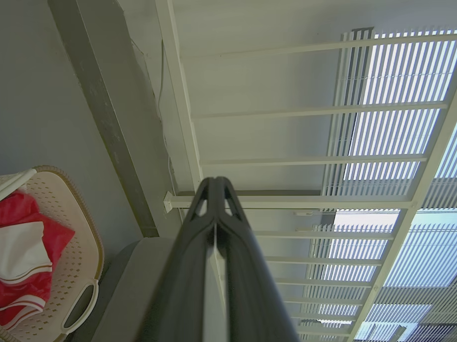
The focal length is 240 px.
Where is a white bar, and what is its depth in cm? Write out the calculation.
Pixel: (292, 113)
Edges: (192, 118), (447, 104)
Size in pixels = √((447 − 192)² + (118 − 104)²) = 255 px
True size ≈ 83.2 cm
Distance = focal length × true size ÷ size in pixels = 240 × 83.2 ÷ 255 = 78.3 cm
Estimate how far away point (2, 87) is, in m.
0.461
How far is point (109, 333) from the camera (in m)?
0.544
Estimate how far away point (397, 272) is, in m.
1.281
